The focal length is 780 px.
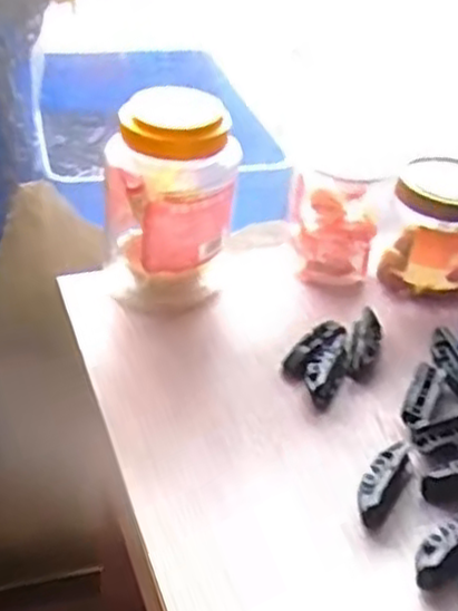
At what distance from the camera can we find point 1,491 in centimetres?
123.7

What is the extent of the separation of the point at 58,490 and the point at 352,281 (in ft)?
2.31

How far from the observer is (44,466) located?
1.22 metres

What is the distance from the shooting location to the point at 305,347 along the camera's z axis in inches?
24.75

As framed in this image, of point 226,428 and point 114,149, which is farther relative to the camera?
point 114,149

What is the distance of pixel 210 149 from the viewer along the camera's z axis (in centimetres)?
61.0

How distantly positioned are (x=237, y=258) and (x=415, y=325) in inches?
6.60

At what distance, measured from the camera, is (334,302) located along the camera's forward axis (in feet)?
2.42

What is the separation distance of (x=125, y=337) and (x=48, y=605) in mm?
766

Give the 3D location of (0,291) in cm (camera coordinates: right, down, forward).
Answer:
(-31.8, -1.9, 106.5)

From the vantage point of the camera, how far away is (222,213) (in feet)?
2.11

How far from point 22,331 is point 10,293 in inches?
2.51

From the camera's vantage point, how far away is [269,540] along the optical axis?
0.49 meters

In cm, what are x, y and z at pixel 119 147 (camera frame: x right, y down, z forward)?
(-9.1, -13.1, 64.1)

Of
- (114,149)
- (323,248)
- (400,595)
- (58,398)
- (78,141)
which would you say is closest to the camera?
(400,595)

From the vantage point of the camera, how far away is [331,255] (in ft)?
2.34

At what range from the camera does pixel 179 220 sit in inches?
24.55

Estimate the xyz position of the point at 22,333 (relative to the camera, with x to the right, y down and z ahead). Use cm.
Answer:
(-29.4, 4.0, 109.4)

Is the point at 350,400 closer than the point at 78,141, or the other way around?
the point at 350,400

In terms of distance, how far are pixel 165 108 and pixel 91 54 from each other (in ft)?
3.84

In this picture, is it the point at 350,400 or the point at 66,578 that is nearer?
the point at 350,400

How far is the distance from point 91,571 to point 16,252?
551mm

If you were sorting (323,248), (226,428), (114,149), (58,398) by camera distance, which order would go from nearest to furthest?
(226,428)
(114,149)
(323,248)
(58,398)
